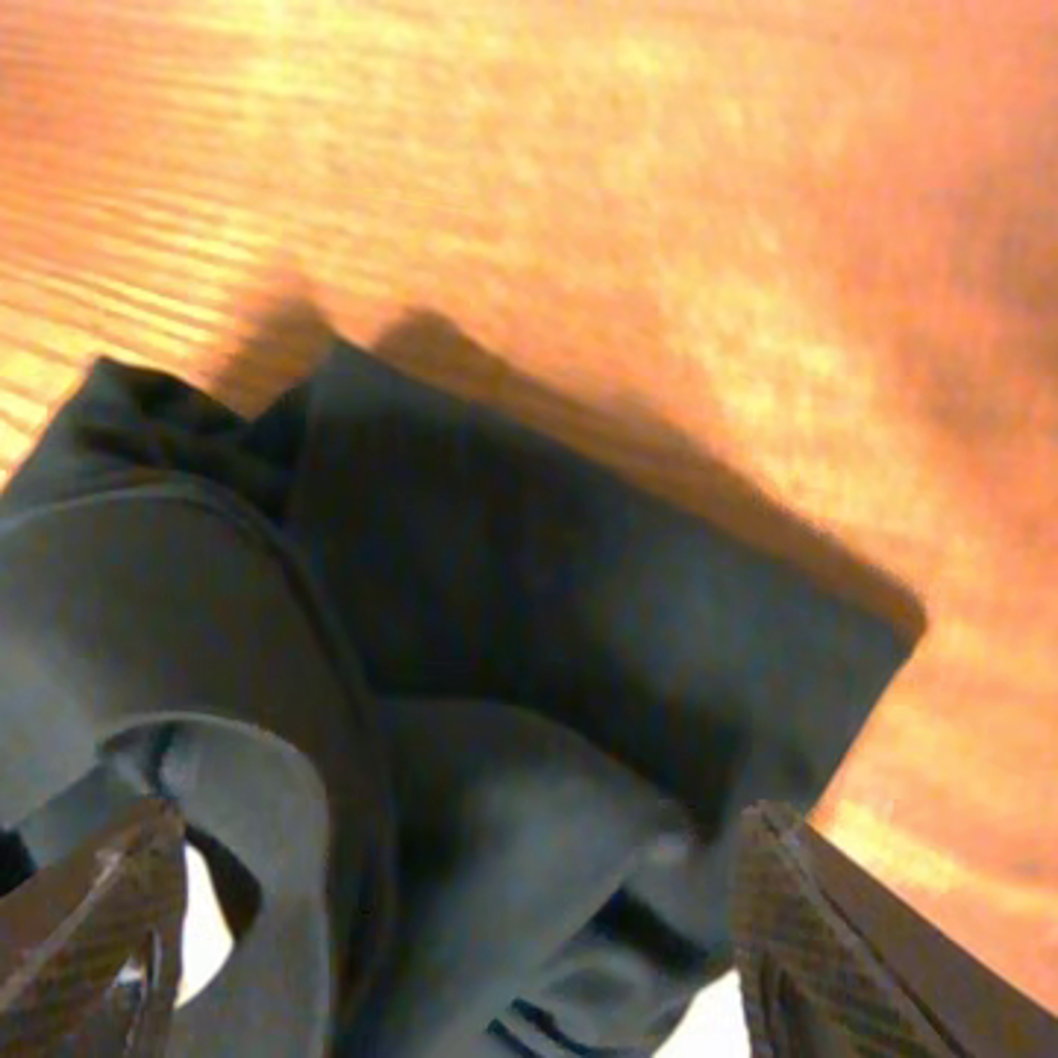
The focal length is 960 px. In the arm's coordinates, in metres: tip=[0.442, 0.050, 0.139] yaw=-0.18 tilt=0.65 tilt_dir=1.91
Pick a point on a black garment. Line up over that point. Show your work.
Black garment: at (618, 680)
Where the gripper would land: (663, 746)
Offset right in the image ≈ -0.011 m
Offset up in the image ≈ 0.014 m
Image right, in the arm's axes = (cos(yaw), sin(yaw)) = (cos(-0.18), sin(-0.18)) = (0.984, -0.179)
Image up, in the arm's axes = (-sin(yaw), cos(yaw)) = (0.179, 0.984)
Move = offset right × image right + offset up × image up = -0.011 × (0.984, -0.179) + 0.014 × (0.179, 0.984) = (-0.008, 0.016) m
Target = tip + move = (0.442, 0.050) + (-0.008, 0.016) = (0.434, 0.066) m
Distance to move = √((-0.008)² + 0.016²) = 0.018 m
Already lined up (within 0.02 m)? 0.018 < 0.02, so yes
